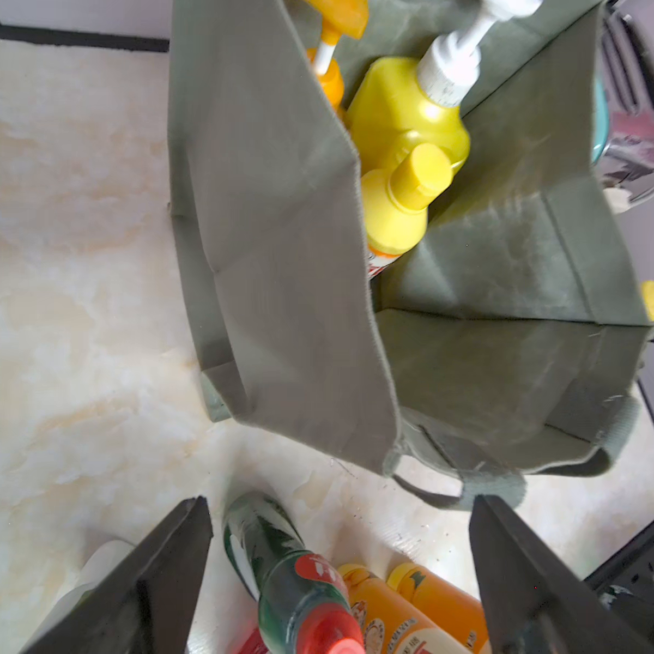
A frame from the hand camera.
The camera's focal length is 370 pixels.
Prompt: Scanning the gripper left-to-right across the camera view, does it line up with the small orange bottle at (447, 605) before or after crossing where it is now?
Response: after

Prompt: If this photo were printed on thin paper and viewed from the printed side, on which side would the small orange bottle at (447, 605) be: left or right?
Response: right

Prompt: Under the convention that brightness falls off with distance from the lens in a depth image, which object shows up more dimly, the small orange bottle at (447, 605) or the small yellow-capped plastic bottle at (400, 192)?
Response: the small orange bottle

